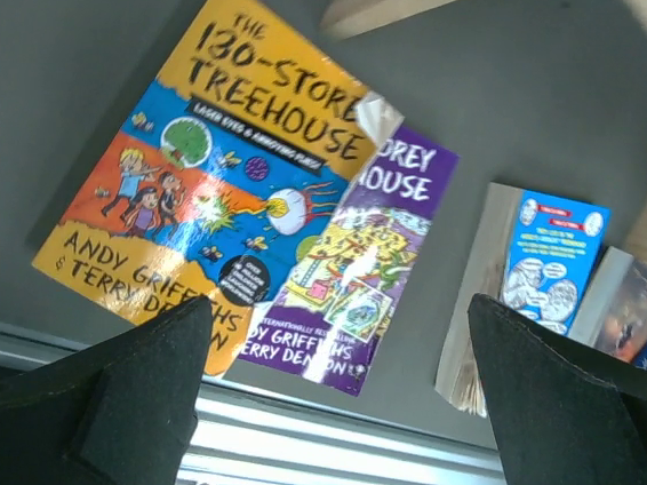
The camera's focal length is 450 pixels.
Who's farther from the camera here, the point at (297, 125) or the point at (466, 302)? Reply in plain English. Between the point at (297, 125) and the point at (466, 302), the object deeper in the scene is the point at (466, 302).
Tell me how far into the scene the point at (469, 154) sits, measured from the camera. Reply in plain English. Looking through the camera, the point at (469, 154) is about 363 mm away.
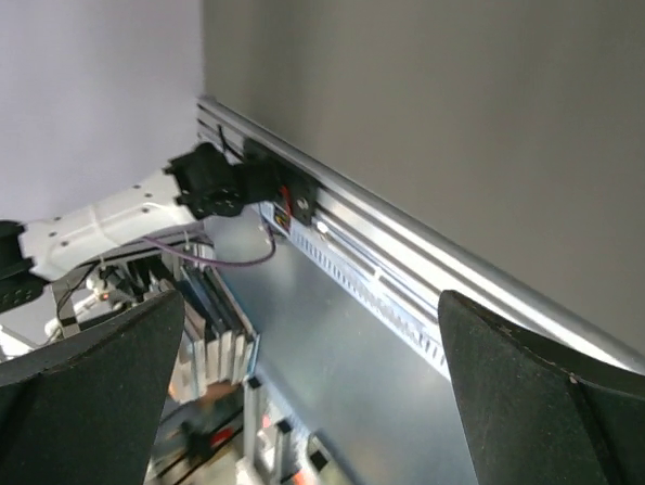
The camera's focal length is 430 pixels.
Who's farther from the camera here, the point at (71, 428) or the point at (381, 224)? Reply in plain English. Between the point at (71, 428) and the point at (381, 224), the object deeper in the scene is the point at (381, 224).
Tell me how far into the scene the point at (623, 169) sits, measured from the camera. Reply in plain English. Looking through the camera, the point at (623, 169) is about 270 mm away.
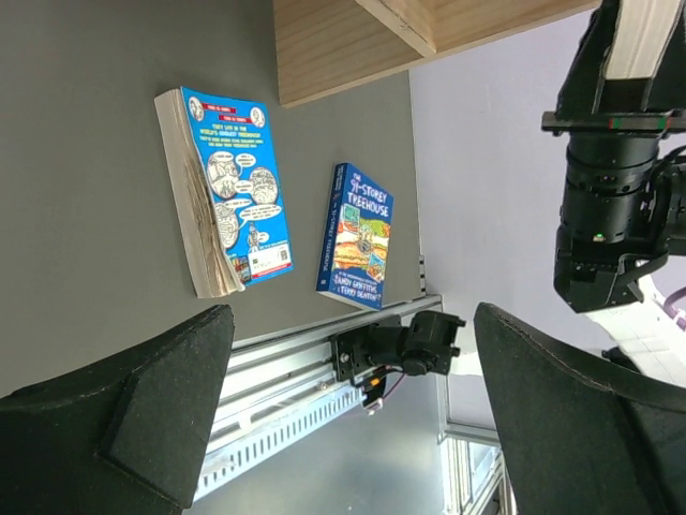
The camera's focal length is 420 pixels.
Who's farther from the camera here, the point at (203, 415) or the point at (546, 296)? Reply in plain English. Between the point at (203, 415) and the point at (546, 296), the object deeper in the scene is the point at (546, 296).
Tell me how far into the scene the point at (293, 249) sits, measured from the camera. Reply in plain English. Looking through the camera, the point at (293, 249) is about 548 mm away.
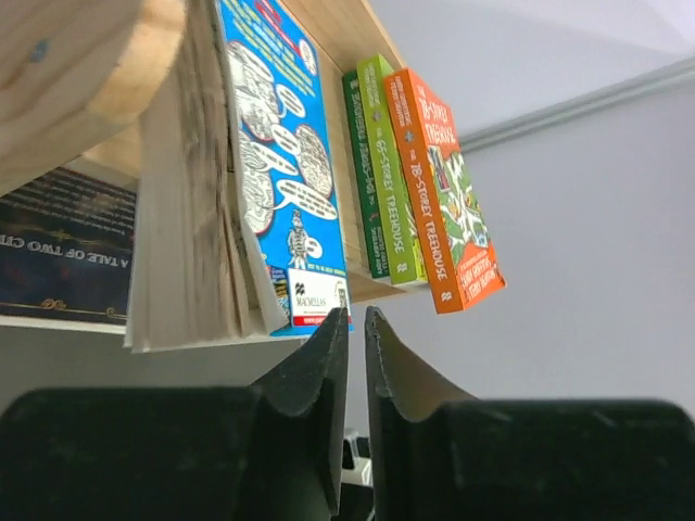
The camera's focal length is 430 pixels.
Who's farther from the camera here, the point at (179, 74) or the point at (276, 79)? Reply in plain English. Between the point at (179, 74) and the point at (276, 79), the object deeper in the scene is the point at (276, 79).
Tell me how far into the scene the point at (337, 217) sits, measured from the camera. Reply in plain English. Looking through the camera, the point at (337, 217) is about 269 mm away.
